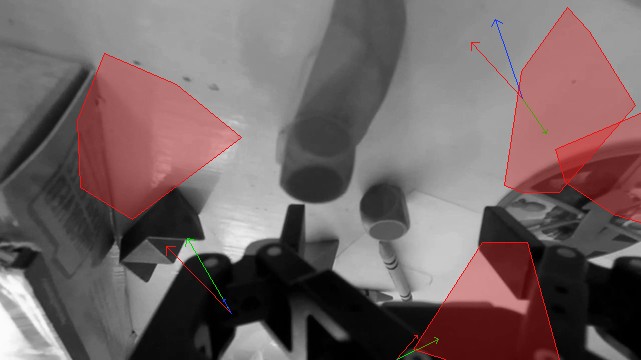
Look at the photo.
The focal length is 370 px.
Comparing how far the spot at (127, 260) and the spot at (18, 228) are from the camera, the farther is the spot at (127, 260).
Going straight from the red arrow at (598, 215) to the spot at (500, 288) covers 99 millimetres.
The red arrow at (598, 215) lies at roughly 171 millimetres from the camera.
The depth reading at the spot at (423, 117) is 138 millimetres.
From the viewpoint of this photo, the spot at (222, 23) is 111 millimetres away.
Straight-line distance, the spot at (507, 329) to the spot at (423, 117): 78 millimetres.
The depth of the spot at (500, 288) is 251 millimetres.
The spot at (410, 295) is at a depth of 254 millimetres.
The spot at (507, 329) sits 87 millimetres from the camera.
